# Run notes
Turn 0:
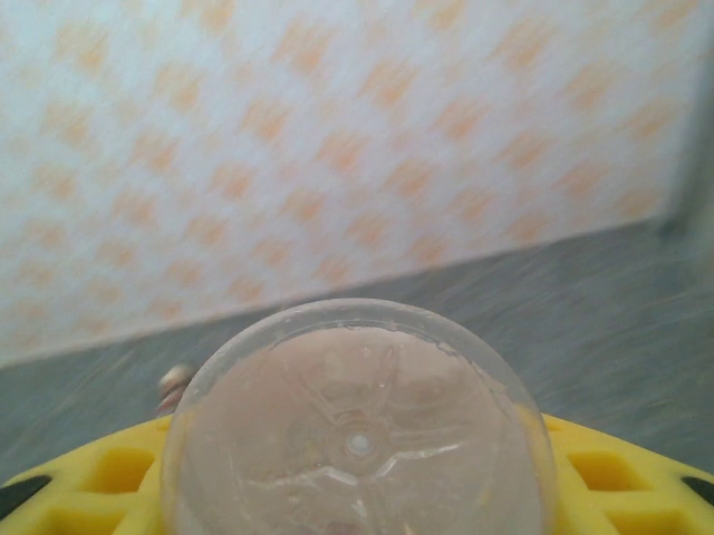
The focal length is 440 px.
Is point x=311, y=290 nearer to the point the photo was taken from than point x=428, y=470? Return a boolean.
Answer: false
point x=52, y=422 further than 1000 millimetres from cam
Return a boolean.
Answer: false
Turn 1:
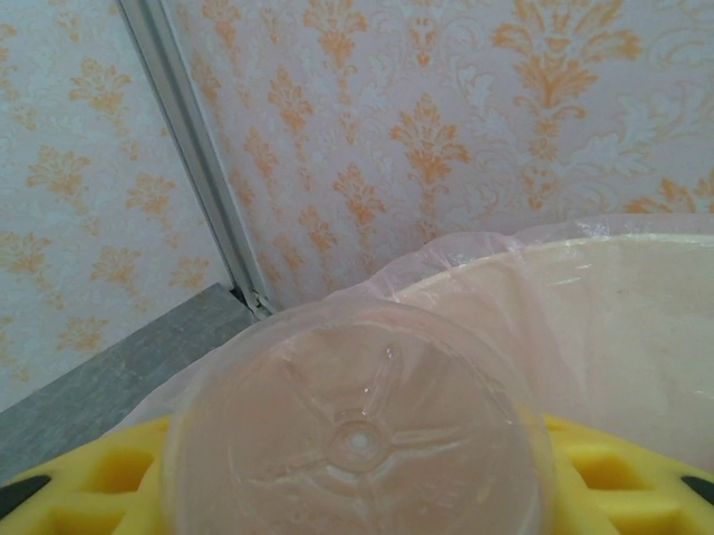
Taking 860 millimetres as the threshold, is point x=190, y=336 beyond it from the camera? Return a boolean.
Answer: false
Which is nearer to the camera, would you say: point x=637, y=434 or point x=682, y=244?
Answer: point x=682, y=244
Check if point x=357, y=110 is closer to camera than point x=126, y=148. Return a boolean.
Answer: true
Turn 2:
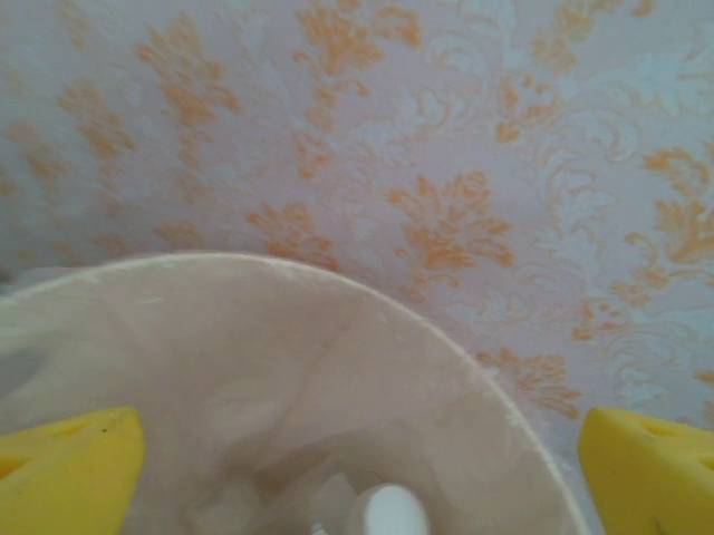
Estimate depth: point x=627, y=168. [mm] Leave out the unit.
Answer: 139
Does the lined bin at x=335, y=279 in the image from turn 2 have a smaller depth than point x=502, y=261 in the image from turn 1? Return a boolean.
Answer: false
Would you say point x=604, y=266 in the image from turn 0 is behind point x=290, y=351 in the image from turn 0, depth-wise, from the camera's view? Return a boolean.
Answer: true
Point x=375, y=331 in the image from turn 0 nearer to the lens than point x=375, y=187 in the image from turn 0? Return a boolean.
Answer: true
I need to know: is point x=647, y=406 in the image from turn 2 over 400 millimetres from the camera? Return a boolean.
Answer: false
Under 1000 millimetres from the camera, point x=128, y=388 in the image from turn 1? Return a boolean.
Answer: true
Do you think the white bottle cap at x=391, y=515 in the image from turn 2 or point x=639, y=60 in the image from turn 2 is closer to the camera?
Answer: point x=639, y=60 in the image from turn 2
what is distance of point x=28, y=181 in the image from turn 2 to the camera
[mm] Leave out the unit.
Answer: 344
